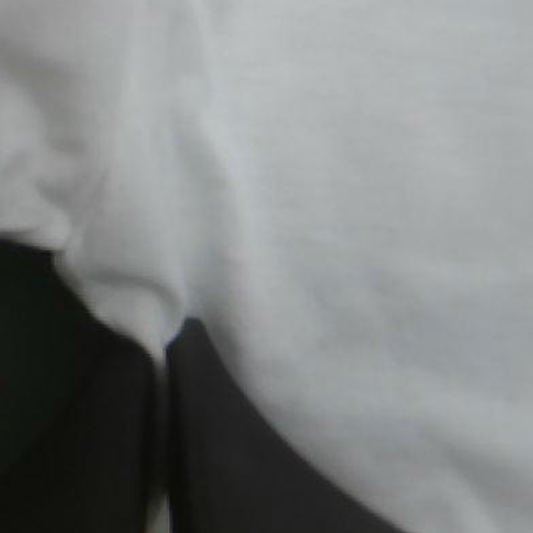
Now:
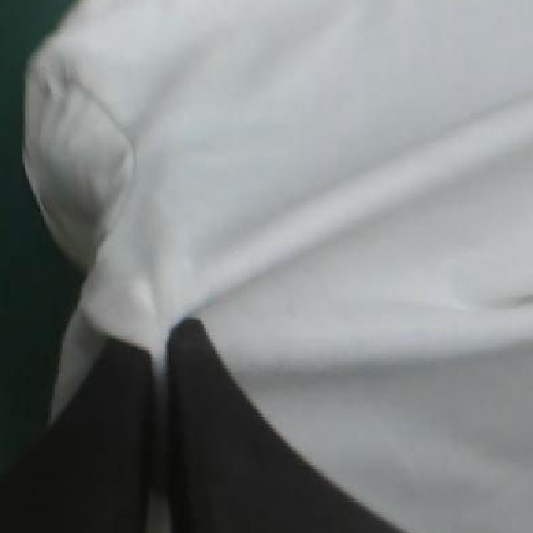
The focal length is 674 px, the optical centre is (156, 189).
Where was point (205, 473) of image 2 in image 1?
on the gripper
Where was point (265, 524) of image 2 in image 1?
on the gripper
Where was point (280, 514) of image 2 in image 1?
on the gripper
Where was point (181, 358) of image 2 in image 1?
on the gripper
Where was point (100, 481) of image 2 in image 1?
on the gripper
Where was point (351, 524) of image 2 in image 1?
on the gripper
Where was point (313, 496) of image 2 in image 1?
on the gripper
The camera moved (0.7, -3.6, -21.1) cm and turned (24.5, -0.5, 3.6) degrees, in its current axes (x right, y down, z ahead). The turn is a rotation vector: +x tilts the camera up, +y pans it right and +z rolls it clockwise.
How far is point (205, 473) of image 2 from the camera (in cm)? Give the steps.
Match in image 1: it moves with the camera, so can't triangulate
Depth by eye ≈ 7.2 cm
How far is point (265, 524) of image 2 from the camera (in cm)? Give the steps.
Match in image 1: it moves with the camera, so can't triangulate
Depth by eye ≈ 6.2 cm
